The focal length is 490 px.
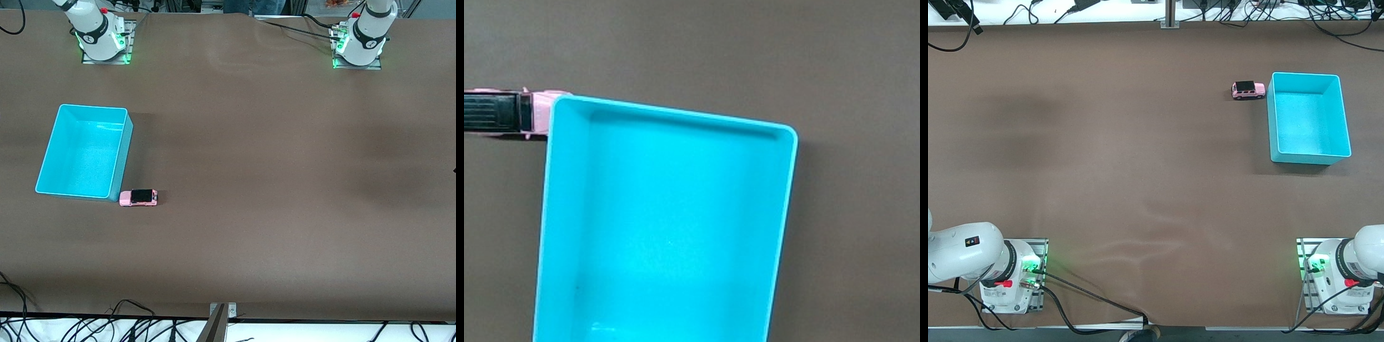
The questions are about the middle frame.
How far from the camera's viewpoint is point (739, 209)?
1.673ft

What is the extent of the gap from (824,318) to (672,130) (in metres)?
0.27

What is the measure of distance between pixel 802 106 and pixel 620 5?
216 mm

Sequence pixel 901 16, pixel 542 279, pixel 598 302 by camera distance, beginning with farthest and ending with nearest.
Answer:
1. pixel 598 302
2. pixel 901 16
3. pixel 542 279

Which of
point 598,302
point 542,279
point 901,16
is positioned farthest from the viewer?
point 598,302

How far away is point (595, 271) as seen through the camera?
1.751 ft

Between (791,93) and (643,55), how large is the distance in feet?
0.53

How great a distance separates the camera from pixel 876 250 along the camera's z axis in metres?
0.52

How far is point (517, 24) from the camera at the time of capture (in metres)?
0.53

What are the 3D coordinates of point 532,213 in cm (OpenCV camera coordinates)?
(-17.4, 4.8, 54.6)

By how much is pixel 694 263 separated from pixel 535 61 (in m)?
0.27

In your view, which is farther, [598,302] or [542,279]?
[598,302]

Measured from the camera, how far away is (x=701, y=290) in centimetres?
53.2

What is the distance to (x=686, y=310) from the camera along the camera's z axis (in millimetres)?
538

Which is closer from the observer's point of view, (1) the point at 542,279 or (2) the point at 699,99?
(1) the point at 542,279

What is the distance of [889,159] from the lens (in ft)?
1.65

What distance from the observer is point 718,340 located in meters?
0.54

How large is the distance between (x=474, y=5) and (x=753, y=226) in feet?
1.21

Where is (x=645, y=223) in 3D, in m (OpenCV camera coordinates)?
(-0.049, 0.057, 0.527)

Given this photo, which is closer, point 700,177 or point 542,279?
point 542,279

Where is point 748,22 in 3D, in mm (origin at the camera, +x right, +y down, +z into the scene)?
(59, -154, 506)

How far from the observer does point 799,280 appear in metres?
0.53

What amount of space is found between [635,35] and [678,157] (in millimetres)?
135
